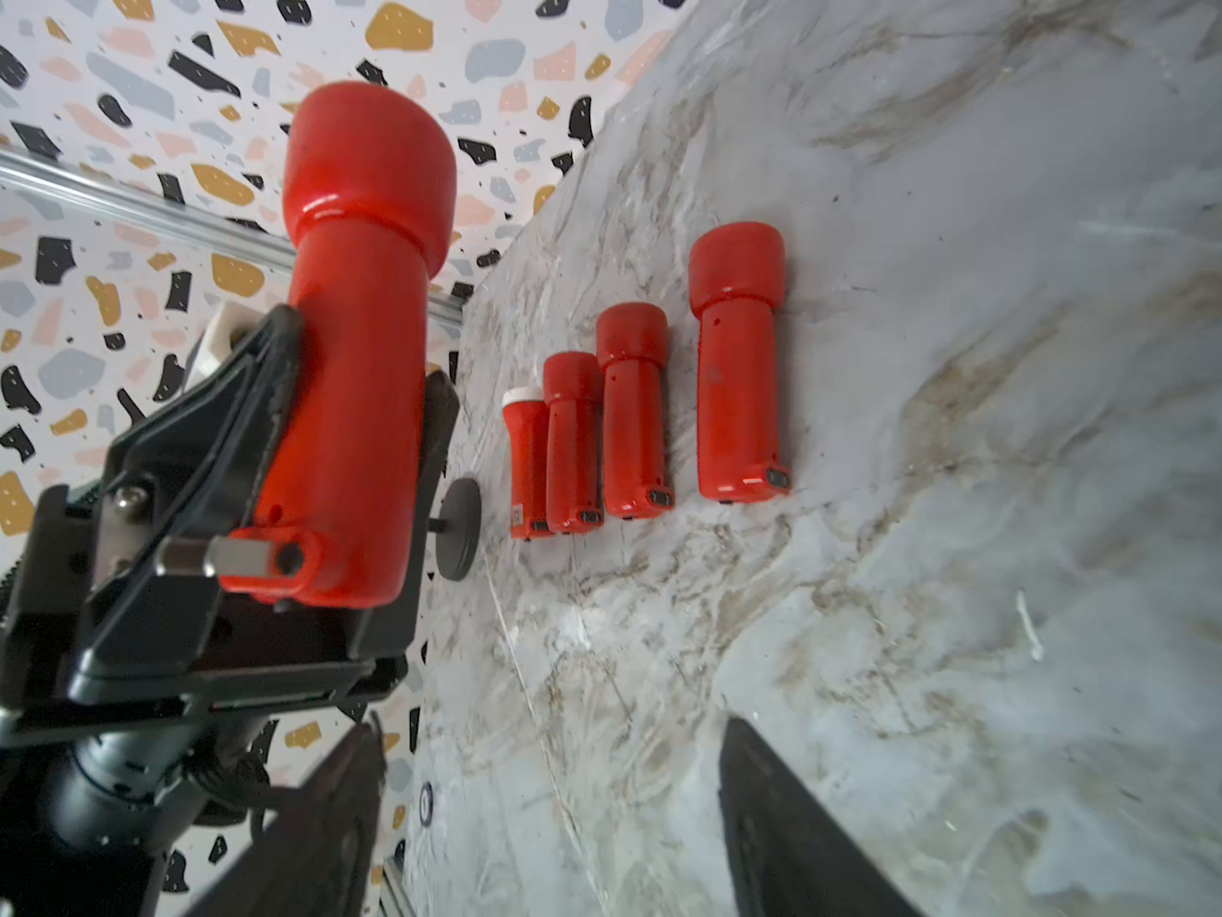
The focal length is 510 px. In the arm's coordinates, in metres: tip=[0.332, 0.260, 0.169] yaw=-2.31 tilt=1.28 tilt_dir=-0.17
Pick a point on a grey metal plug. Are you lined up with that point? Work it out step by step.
Grey metal plug: pixel (199, 556)
Where the gripper would land, going straight down: (977, 747)
Offset right in the picture ~ -0.033 m
Offset up in the picture ~ 0.032 m
Picture right, in the arm's axes = (cos(yaw), sin(yaw)) = (cos(-2.31), sin(-2.31)) = (-0.674, -0.739)
Picture up, in the arm's axes = (-sin(yaw), cos(yaw)) = (0.739, -0.674)
Move = offset right * picture right + offset up * picture up = -0.033 * (-0.674, -0.739) + 0.032 * (0.739, -0.674) = (0.046, 0.003) m
Goal = tip + move = (0.332, 0.260) + (0.046, 0.003) = (0.378, 0.263) m
Distance to move = sqrt(0.046**2 + 0.003**2) = 0.046 m
Lined up (within 0.02 m)? 0.046 >= 0.02, so no
